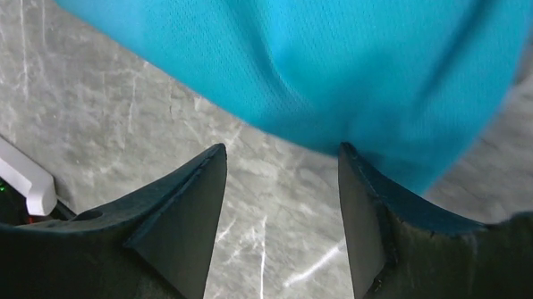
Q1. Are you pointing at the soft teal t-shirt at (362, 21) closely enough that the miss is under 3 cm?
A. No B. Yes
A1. A. No

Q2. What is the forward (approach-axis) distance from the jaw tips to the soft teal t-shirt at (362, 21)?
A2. 2.0 cm

